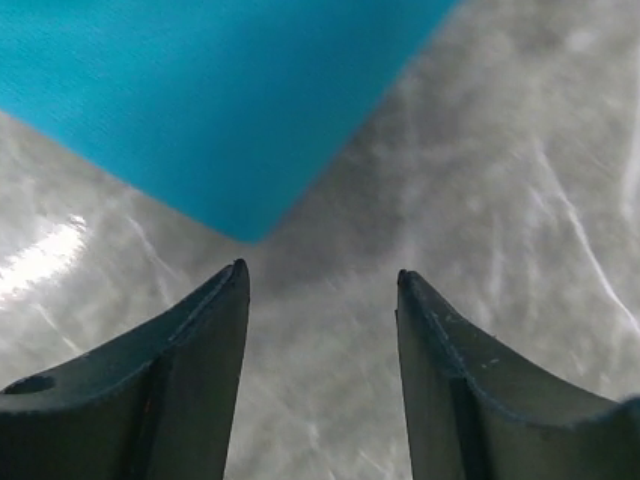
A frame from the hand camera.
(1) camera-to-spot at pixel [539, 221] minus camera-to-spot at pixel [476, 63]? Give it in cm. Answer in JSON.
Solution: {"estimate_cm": 2.8}
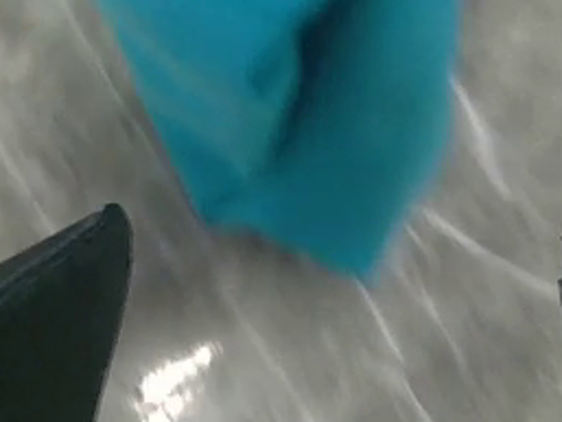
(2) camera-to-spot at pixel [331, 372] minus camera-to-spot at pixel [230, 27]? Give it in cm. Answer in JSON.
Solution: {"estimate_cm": 5.5}
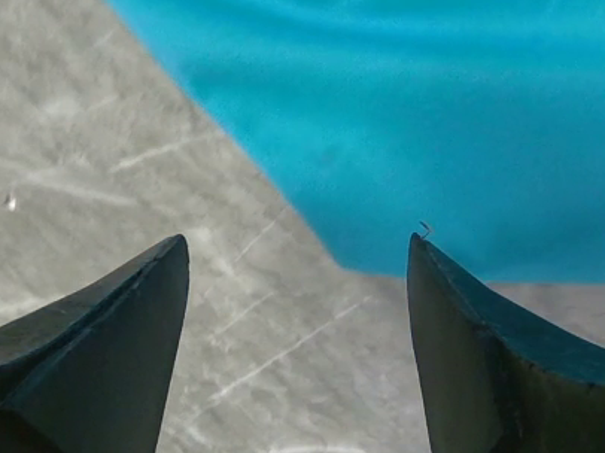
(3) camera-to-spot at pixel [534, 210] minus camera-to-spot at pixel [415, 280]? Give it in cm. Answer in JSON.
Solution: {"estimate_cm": 5.1}
